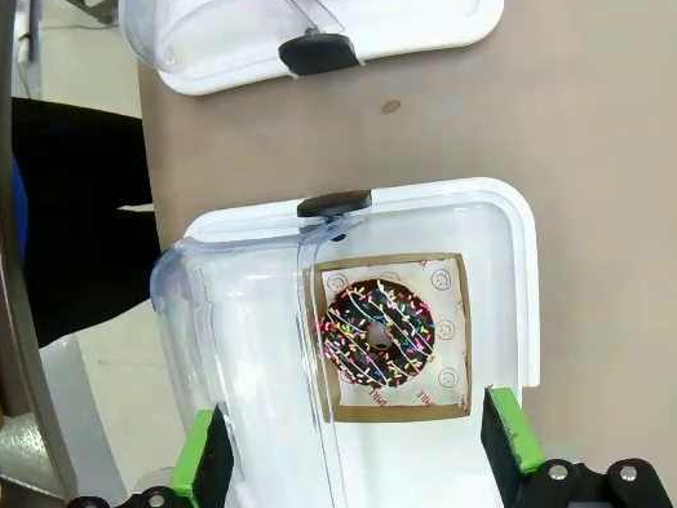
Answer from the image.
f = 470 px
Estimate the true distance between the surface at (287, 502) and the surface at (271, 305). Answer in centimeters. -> That's roughly 23.1 cm.
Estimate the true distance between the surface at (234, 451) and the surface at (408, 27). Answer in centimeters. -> That's roughly 43.5 cm.
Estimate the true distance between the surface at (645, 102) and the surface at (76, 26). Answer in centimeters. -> That's roughly 176.2 cm.
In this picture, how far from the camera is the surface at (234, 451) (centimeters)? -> Roughly 45.2 cm from the viewpoint.
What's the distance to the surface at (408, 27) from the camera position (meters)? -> About 0.340 m.
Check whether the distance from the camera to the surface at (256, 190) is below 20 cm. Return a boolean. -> false
